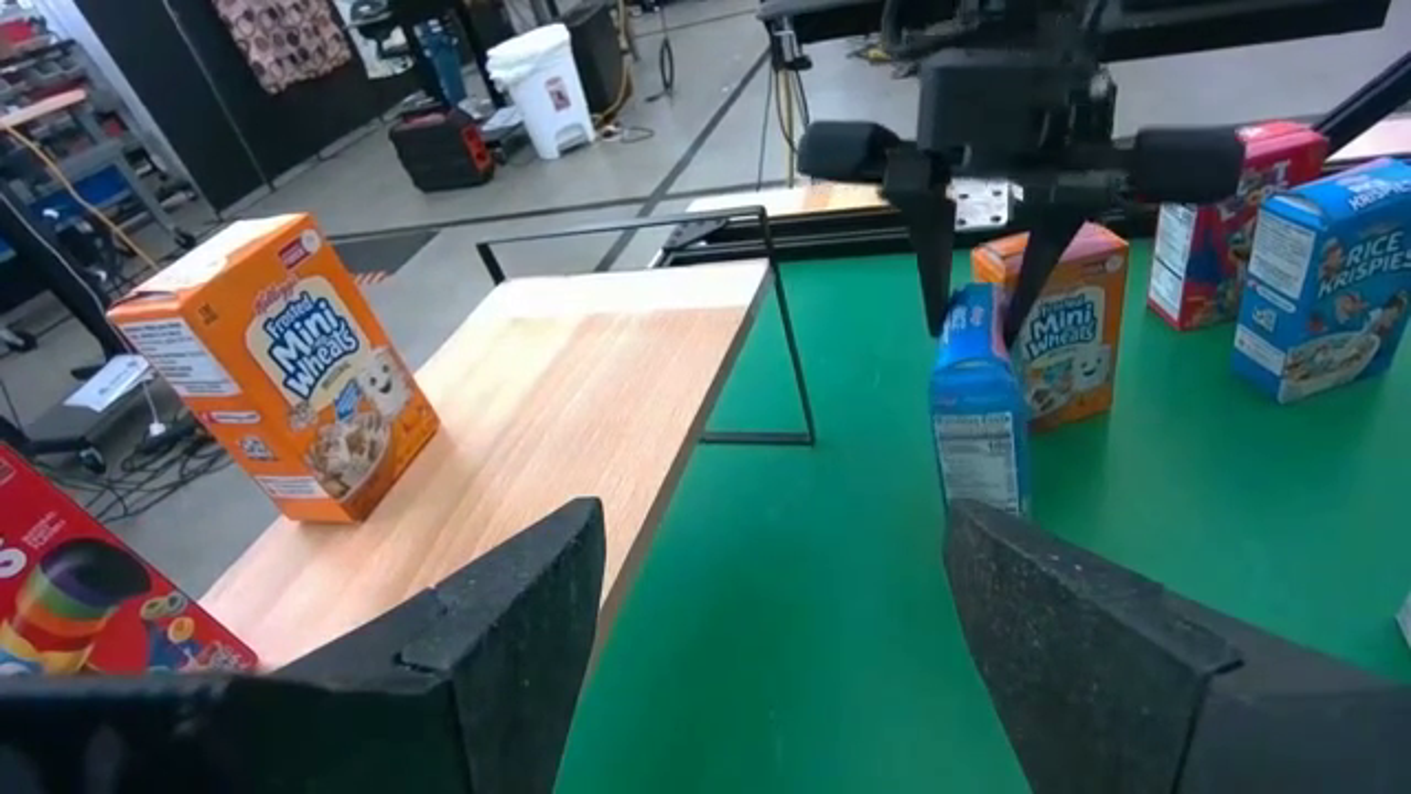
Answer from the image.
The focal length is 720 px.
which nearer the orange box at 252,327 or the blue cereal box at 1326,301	the orange box
